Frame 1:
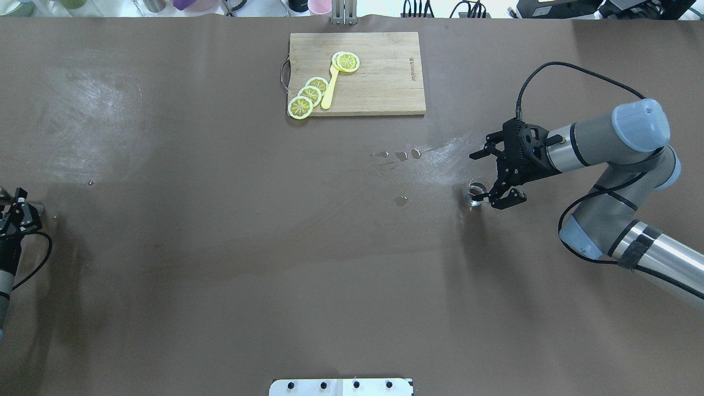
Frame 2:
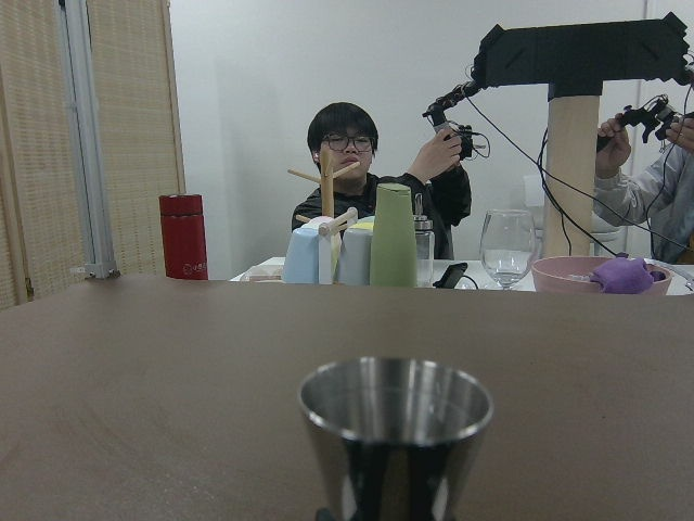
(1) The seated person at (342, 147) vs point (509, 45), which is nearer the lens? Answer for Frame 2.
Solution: Point (509, 45).
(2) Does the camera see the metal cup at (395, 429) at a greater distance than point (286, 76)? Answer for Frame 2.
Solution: No.
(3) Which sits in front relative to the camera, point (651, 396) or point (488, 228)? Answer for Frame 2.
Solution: Point (651, 396).
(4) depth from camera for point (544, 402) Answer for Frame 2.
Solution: Roughly 360 mm.
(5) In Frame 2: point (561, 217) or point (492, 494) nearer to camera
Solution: Point (492, 494).
